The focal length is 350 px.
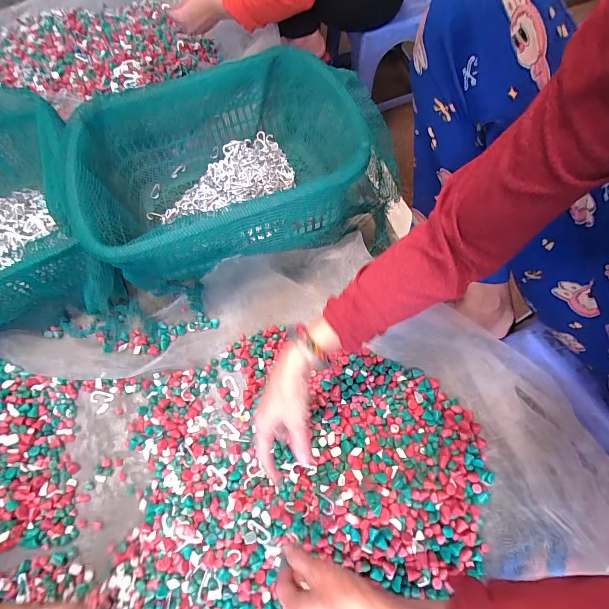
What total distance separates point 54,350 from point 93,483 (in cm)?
21.5

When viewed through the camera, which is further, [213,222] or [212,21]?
[212,21]

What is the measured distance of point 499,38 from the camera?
289 millimetres

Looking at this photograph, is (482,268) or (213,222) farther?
(213,222)

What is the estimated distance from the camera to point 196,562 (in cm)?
42.7

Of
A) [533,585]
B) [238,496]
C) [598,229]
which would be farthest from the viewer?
[238,496]

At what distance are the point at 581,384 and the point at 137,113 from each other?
0.804 meters

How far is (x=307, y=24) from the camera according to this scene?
765 millimetres

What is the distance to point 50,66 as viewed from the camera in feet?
2.371

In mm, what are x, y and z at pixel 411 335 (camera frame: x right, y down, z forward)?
(161, 47, 521)

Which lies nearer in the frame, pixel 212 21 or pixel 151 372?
pixel 151 372

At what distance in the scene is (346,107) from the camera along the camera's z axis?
0.573 meters

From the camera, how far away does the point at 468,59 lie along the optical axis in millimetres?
299

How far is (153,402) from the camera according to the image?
21.00 inches

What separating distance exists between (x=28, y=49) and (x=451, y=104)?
0.862 meters

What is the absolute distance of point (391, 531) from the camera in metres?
0.439

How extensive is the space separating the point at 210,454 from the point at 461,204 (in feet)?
1.498

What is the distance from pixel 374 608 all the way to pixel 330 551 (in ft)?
0.549

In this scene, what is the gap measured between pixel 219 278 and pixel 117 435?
290 millimetres

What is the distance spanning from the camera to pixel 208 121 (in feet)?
2.135

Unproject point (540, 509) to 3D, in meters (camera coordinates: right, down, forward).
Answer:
(0.281, 0.243, 0.411)

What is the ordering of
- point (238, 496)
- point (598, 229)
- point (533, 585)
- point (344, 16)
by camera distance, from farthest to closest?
point (344, 16)
point (238, 496)
point (598, 229)
point (533, 585)

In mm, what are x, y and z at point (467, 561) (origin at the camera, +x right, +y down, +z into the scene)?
(201, 315, 425)
